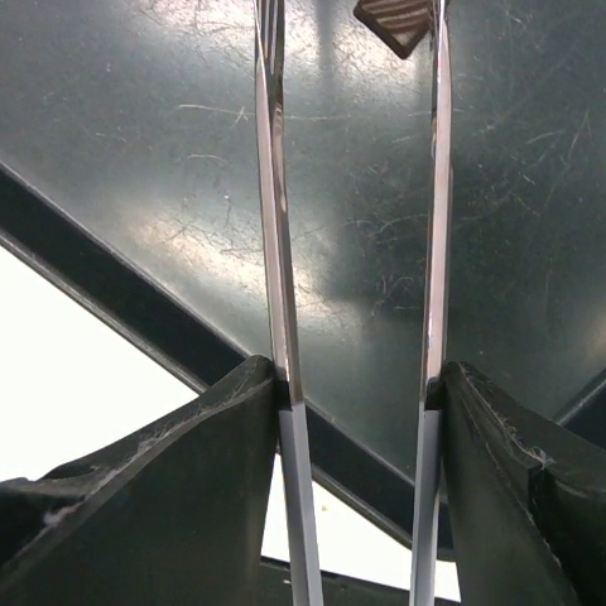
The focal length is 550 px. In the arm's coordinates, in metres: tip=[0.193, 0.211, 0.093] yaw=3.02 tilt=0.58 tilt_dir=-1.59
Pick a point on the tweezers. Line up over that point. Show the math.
Tweezers: pixel (284, 299)
Where the gripper would land: (375, 285)
Offset right in the picture ≈ -0.017 m
Offset up in the picture ≈ 0.022 m (measured parallel to the ground, though from here the point appears below the landing spot)
Picture right, in the arm's axes = (cos(yaw), sin(yaw)) = (cos(3.02), sin(3.02)) = (-0.993, 0.121)
Picture up, in the arm's axes = (-sin(yaw), cos(yaw)) = (-0.121, -0.993)
Move = offset right * picture right + offset up * picture up = -0.017 * (-0.993, 0.121) + 0.022 * (-0.121, -0.993) = (0.014, -0.024) m
Goal = tip + move = (0.193, 0.211) + (0.014, -0.024) = (0.207, 0.187) m
Length of the move = sqrt(0.014^2 + (-0.024)^2) = 0.028 m
Lined up before moving (within 0.02 m)? 0.028 >= 0.02, so no
